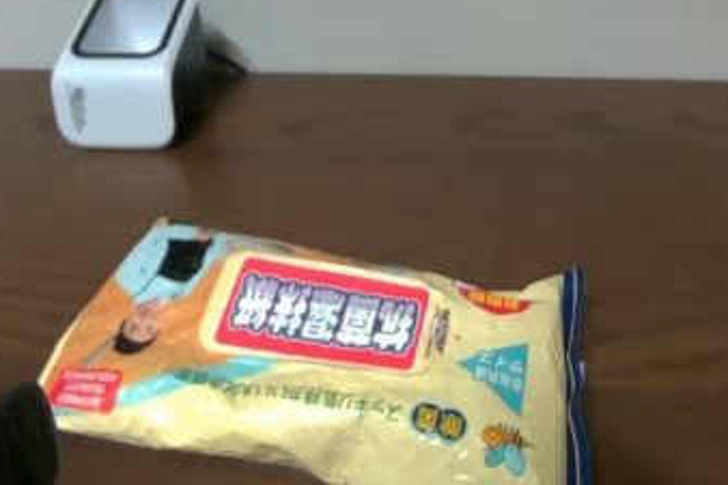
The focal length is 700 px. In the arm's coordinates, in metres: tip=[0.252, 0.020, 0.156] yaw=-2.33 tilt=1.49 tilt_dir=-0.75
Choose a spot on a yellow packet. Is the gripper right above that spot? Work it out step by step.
Yellow packet: at (257, 348)
Going straight down, the gripper lands: below the image
Error right in the image: about -0.056 m
Error up in the image: about 0.139 m
Image right, in the arm's axes = (cos(yaw), sin(yaw)) = (cos(-2.33), sin(-2.33)) = (-0.688, -0.725)
Image up, in the arm's axes = (-sin(yaw), cos(yaw)) = (0.725, -0.688)
Move = error right * image right + error up * image up = -0.056 * (-0.688, -0.725) + 0.139 * (0.725, -0.688) = (0.139, -0.055) m
Target = tip + move = (0.252, 0.020) + (0.139, -0.055) = (0.391, -0.035) m
Length of the move = sqrt(0.139^2 + (-0.055)^2) = 0.149 m
Lined up (within 0.02 m)? 0.149 >= 0.02, so no
